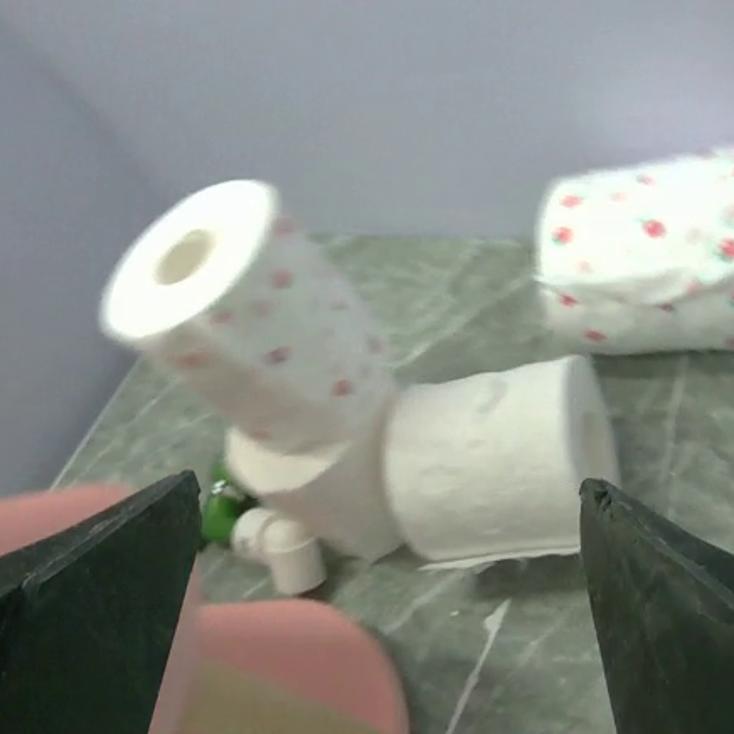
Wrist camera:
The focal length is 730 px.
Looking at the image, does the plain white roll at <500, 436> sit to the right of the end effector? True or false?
True.

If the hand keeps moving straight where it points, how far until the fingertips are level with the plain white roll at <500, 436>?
About 13.9 cm along the axis.

